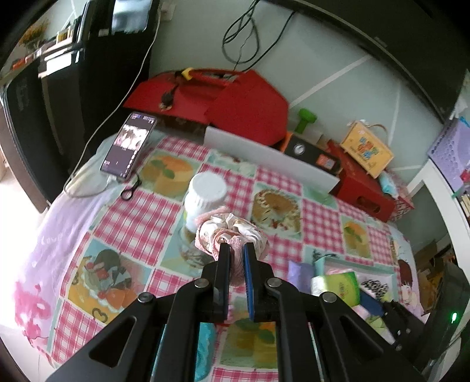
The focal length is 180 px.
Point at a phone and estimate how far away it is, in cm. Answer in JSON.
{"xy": [119, 161], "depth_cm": 31.2}
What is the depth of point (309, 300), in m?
0.07
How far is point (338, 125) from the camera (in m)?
0.61
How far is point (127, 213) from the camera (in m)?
0.28
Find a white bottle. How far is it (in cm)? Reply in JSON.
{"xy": [206, 195], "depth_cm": 22.4}
